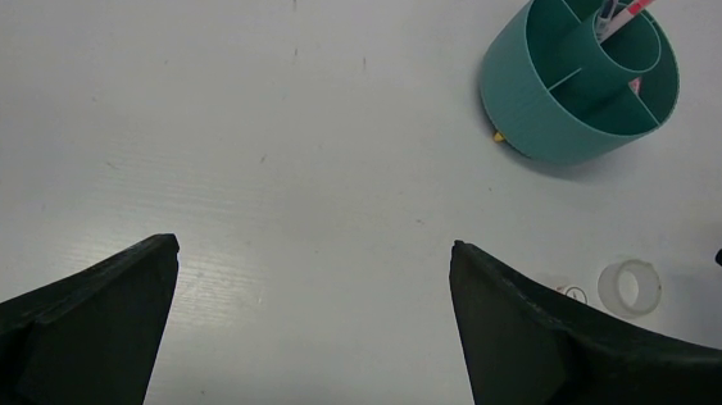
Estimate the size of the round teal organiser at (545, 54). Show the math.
Real span ≈ 14.5 cm
Edges: (514, 17), (639, 136)
Span in the image = √((639 - 514)² + (136 - 17)²) = 173 px
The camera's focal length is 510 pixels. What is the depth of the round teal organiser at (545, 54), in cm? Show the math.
Distance = focal length × real span / span in the image = 510 × 14.5 / 173 = 42.7 cm
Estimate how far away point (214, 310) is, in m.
0.37
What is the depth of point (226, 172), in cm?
40.3
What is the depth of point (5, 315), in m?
0.09
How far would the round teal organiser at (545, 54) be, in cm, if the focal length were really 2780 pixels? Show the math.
Distance = focal length × real span / span in the image = 2780 × 14.5 / 173 = 233.0 cm
